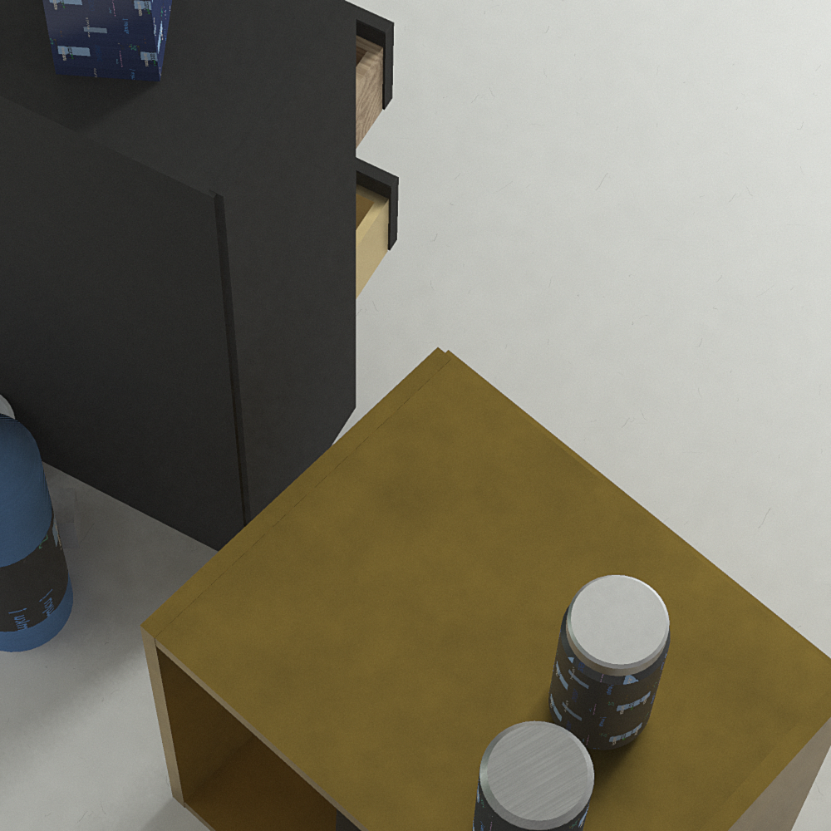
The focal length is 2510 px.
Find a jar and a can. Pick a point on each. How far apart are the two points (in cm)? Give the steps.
Jar: pixel (609, 661), depth ≈ 146.0 cm
Can: pixel (533, 780), depth ≈ 143.7 cm
Difference across the image ≈ 8.0 cm
Depth difference = 146.0 − 143.7 = 2.3 cm
Straight-line distance = √(difference across the image² + depth difference²) = √(8.0² + 2.3²) = 8.3 cm
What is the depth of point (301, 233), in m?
1.699
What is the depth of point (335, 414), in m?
2.004
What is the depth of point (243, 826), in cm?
187.1
